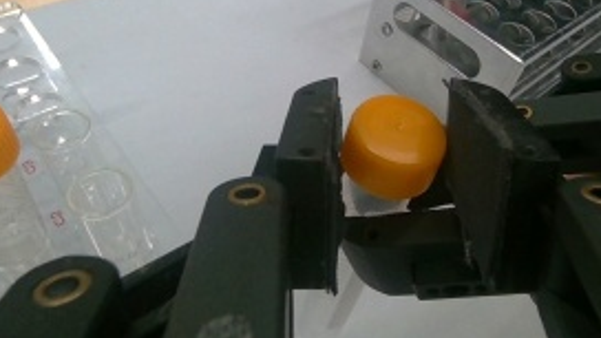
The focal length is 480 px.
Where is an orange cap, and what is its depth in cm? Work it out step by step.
Pixel: (392, 146)
Edges: (348, 132), (440, 163)
Size in the image = √((440 - 348)² + (163 - 132)²) = 97 px
Physical size ≈ 2.0 cm
Depth = focal length × physical size / size in the image = 480 × 2.0 / 97 = 9.9 cm
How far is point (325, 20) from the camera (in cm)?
36.1
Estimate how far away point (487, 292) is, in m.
0.105
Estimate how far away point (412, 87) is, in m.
0.305
